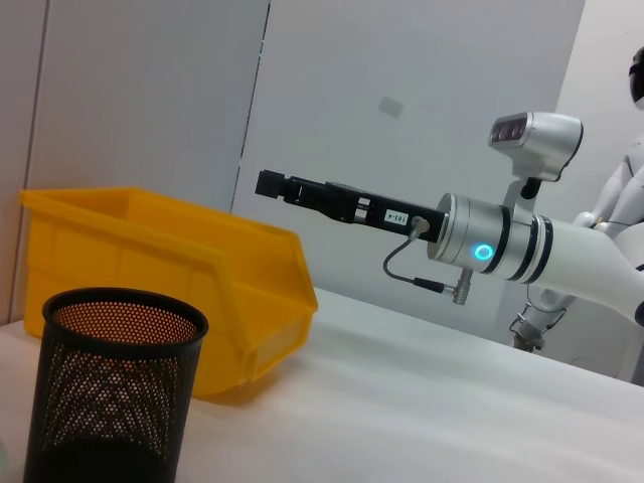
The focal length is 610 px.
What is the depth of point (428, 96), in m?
0.807
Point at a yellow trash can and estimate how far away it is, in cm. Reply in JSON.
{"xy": [152, 273], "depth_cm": 45.4}
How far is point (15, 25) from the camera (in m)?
0.461
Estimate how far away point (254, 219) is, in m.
0.898
